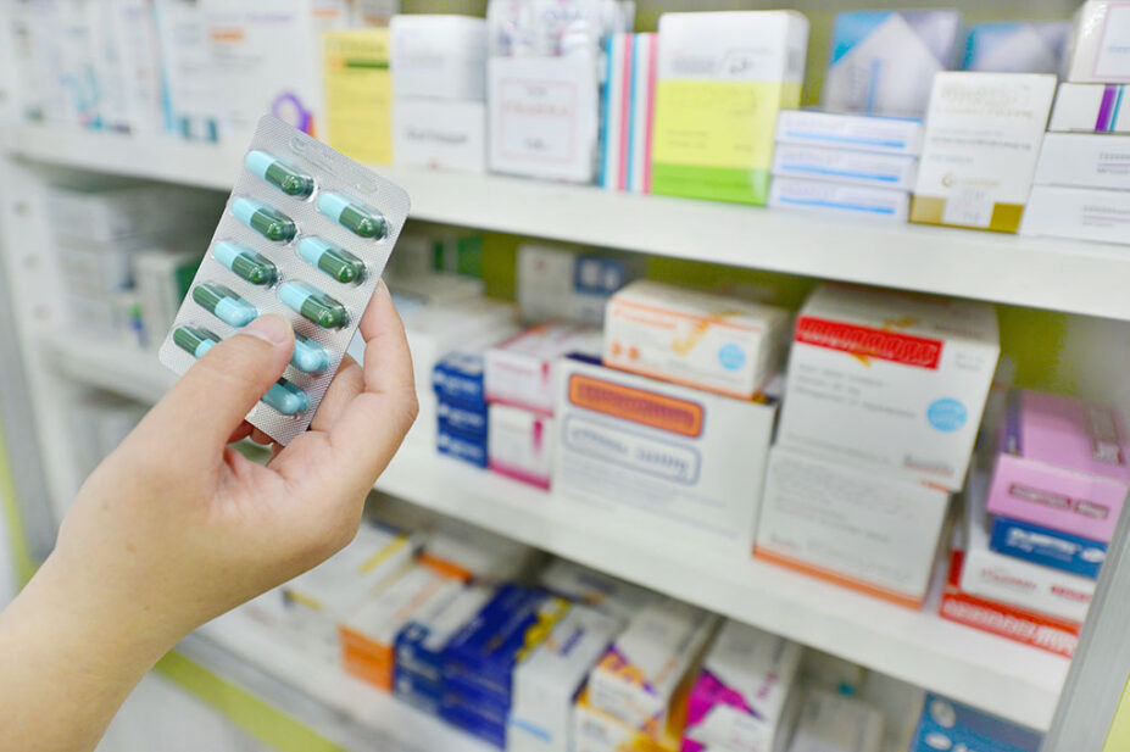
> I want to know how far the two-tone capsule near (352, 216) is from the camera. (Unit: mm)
275 millimetres
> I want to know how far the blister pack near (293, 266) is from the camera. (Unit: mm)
286 millimetres
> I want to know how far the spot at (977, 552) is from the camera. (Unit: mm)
330 millimetres
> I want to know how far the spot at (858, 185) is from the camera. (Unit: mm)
325 millimetres
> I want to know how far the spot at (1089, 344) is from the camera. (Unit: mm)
388 millimetres
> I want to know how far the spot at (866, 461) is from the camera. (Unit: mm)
340 millimetres
